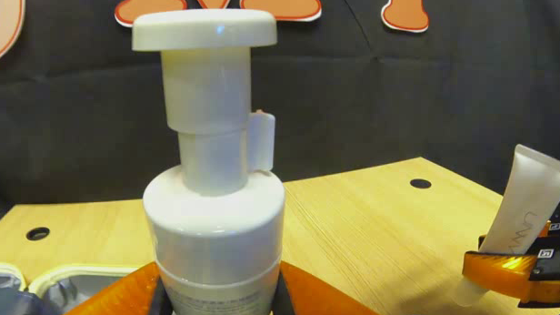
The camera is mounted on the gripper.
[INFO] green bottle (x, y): Not visible.
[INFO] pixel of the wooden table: [361, 235]
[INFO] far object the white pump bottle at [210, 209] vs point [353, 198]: Point [353, 198].
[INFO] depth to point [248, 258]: 91 mm.
